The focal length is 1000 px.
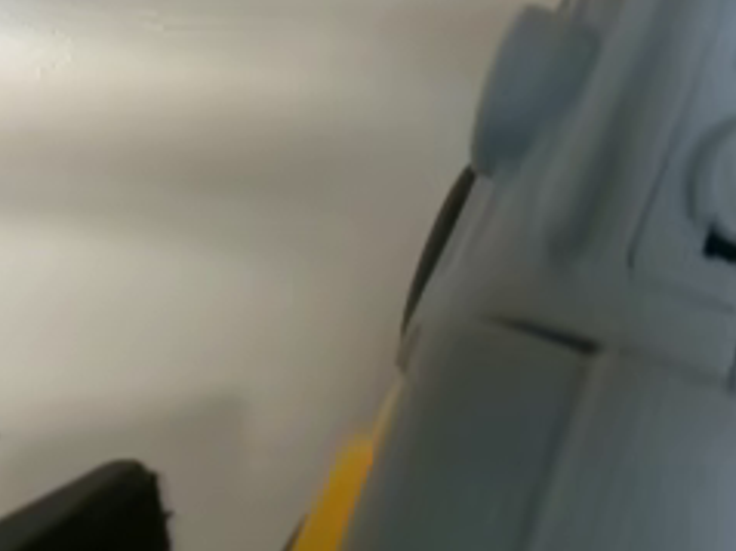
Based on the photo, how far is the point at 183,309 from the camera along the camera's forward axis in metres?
0.135

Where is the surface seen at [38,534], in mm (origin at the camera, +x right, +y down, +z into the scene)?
(-27, 22, 91)

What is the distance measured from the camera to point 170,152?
0.146 metres

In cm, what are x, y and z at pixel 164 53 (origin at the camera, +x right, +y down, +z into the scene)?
(-2.9, -3.3, 15.3)

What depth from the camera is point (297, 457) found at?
0.125 m

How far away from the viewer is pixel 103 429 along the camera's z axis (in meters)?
0.130

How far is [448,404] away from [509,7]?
102mm

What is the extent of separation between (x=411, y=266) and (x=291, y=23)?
4.5 centimetres

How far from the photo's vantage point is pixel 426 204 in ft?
0.453

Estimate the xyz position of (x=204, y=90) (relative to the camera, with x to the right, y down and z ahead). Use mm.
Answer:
(-23, -27, 150)

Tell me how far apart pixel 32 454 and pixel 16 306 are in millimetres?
20

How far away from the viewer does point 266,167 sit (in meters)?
0.143

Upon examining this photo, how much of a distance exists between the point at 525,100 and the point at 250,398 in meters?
0.065

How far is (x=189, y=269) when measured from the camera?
0.138 m

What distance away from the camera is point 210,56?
0.499ft

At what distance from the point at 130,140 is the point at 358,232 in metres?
0.035

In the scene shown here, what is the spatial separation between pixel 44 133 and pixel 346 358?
55mm

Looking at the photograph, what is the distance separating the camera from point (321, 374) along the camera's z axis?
130mm
